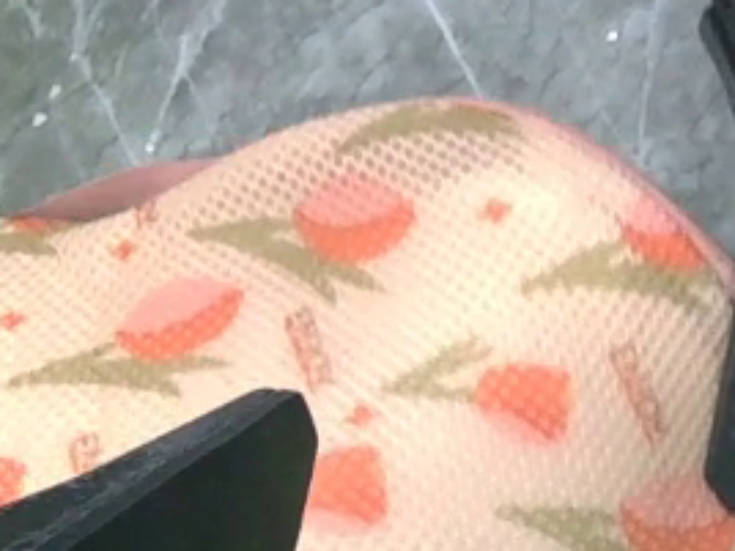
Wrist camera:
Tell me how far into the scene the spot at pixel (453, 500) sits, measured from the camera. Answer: 27.0 centimetres
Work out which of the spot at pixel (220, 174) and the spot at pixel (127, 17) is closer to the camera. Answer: the spot at pixel (220, 174)
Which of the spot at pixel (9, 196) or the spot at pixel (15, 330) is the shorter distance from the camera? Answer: the spot at pixel (15, 330)
